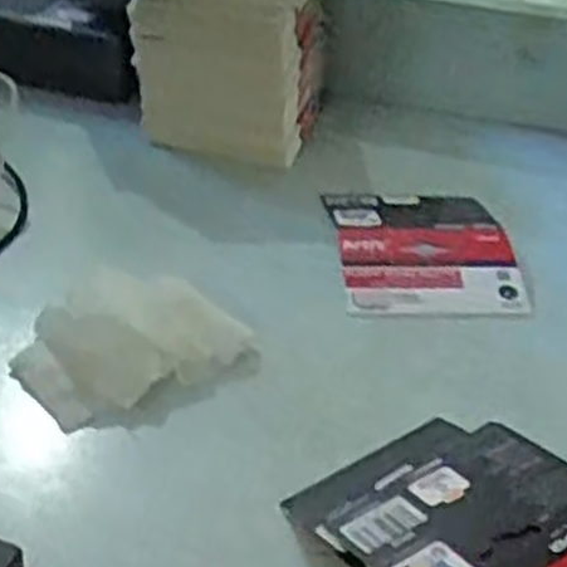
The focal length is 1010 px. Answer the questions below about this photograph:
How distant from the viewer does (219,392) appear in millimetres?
485

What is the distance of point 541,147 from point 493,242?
0.492ft

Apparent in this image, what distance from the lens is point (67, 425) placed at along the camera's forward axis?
1.498 feet

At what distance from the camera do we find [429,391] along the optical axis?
500 mm

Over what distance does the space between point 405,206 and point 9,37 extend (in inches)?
13.29

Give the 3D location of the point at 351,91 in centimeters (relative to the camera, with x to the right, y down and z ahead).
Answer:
(4.9, -13.9, 75.1)

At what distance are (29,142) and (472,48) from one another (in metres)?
0.32

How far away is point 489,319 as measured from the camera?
55.7 centimetres

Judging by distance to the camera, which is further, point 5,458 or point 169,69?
point 169,69

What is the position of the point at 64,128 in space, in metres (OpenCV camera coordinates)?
(-0.150, -0.106, 0.691)

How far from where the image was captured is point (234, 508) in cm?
42.7

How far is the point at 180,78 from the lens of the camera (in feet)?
2.19

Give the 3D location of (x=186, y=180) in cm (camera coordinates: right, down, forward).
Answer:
(-6.3, -6.7, 66.2)

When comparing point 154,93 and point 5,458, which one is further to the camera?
point 154,93

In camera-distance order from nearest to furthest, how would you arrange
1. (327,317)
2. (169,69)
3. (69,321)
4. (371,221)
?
(69,321) < (327,317) < (371,221) < (169,69)

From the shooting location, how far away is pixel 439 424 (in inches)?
18.94

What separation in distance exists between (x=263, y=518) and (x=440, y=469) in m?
0.08

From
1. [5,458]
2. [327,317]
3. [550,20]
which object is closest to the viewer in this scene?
[5,458]

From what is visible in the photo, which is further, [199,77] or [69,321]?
[199,77]

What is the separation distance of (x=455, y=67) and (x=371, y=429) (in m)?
0.36

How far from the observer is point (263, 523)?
1.376ft

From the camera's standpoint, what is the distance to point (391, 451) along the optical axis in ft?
1.49

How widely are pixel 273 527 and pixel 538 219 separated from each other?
311 millimetres
